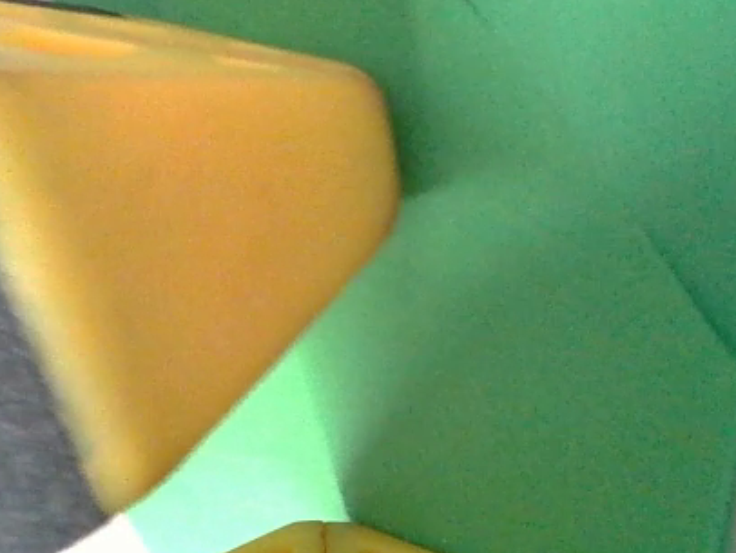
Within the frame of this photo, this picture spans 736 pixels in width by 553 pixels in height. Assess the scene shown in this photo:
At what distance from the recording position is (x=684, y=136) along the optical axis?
58 mm

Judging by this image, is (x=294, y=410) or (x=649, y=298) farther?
(x=294, y=410)

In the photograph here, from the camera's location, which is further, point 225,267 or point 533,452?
point 533,452

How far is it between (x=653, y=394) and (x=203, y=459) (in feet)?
0.25

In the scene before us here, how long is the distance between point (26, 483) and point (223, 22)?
0.188ft

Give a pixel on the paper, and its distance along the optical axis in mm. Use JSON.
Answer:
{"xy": [590, 265], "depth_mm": 66}

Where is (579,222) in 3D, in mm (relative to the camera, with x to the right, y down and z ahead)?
(19, -5, 66)

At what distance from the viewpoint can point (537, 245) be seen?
69mm

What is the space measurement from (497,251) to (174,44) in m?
0.04

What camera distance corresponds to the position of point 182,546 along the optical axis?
0.13 m

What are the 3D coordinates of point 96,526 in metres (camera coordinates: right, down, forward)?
(-0.022, 0.020, 0.055)

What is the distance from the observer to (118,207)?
47 millimetres

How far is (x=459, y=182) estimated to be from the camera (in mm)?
72

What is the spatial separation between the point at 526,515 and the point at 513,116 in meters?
0.04

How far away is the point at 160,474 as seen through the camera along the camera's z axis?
5.5cm

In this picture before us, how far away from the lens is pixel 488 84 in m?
0.07

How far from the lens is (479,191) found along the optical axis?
7.1 cm
